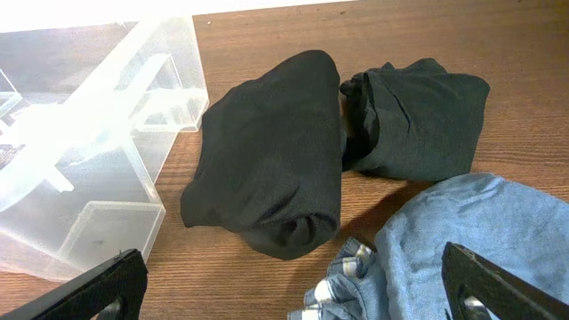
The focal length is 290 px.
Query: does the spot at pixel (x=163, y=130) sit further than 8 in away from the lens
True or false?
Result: true
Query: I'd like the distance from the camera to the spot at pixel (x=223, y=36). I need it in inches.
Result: about 19 in
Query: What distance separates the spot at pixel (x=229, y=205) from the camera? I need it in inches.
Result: about 8 in
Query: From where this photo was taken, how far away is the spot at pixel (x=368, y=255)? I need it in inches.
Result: about 8 in
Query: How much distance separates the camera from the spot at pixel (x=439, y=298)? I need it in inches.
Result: about 6 in
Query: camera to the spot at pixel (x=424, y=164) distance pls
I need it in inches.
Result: about 9 in
